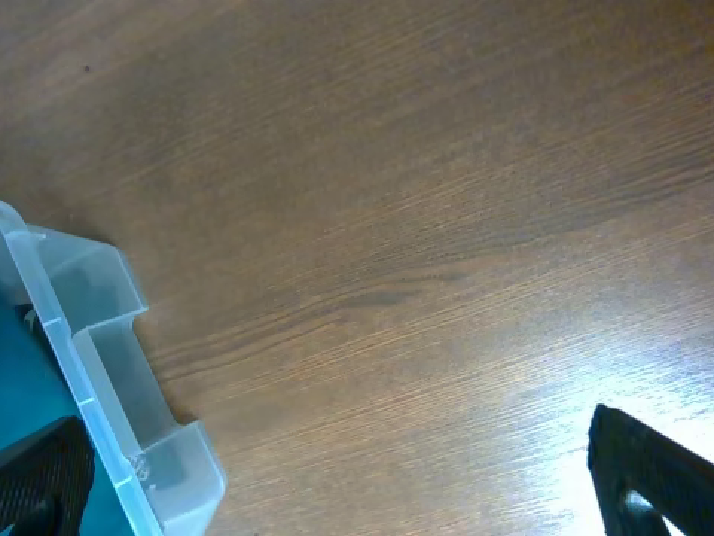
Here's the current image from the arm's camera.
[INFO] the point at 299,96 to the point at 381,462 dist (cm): 30.1
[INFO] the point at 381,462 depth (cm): 38.6
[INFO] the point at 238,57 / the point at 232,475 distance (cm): 34.9
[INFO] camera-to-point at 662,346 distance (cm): 36.9
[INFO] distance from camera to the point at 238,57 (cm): 39.3
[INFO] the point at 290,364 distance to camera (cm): 39.1
